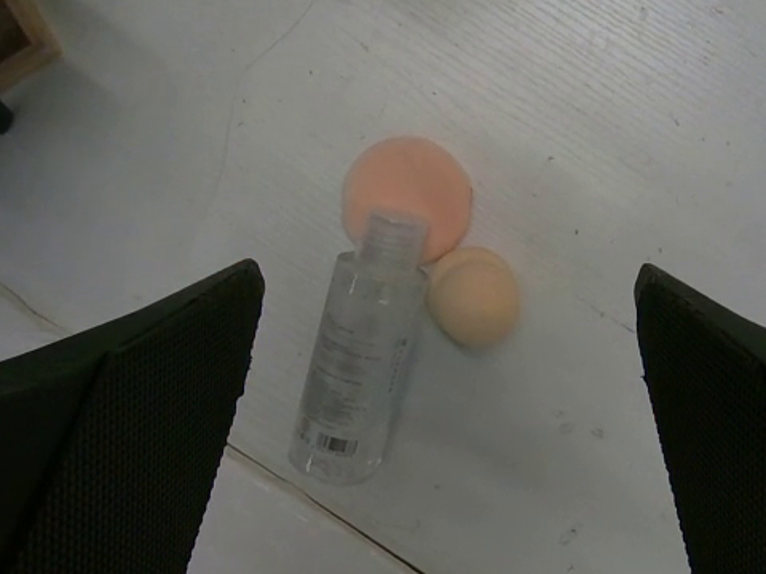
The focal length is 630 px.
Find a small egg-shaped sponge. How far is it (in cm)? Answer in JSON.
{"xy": [473, 298], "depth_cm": 24.6}
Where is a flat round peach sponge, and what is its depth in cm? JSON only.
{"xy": [409, 195], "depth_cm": 27.7}
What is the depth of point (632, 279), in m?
0.288
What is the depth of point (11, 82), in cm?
29.0
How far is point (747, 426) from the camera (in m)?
0.088
